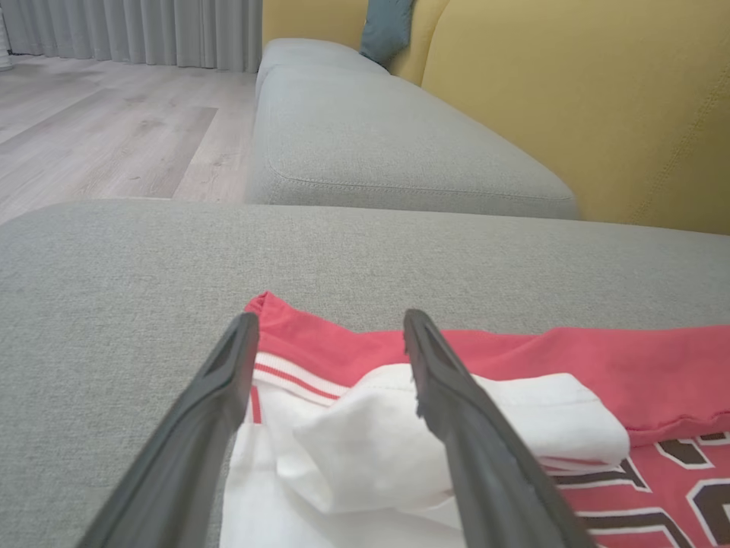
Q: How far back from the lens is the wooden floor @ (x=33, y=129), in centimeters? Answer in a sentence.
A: In this image, the depth of the wooden floor @ (x=33, y=129) is roughly 143.1 centimeters.
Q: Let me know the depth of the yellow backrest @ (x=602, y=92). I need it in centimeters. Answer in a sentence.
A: From where the picture was taken, the yellow backrest @ (x=602, y=92) is about 69.4 centimeters away.
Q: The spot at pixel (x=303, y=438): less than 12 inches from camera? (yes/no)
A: Yes
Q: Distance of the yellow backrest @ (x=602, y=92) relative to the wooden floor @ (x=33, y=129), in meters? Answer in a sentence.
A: The segment joining the wooden floor @ (x=33, y=129) and the yellow backrest @ (x=602, y=92) has a length of 1.989 meters.
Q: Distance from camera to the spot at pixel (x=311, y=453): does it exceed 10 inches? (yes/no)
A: No
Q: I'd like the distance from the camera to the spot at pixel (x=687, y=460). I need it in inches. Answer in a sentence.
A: The spot at pixel (x=687, y=460) sits 7.4 inches from the camera.
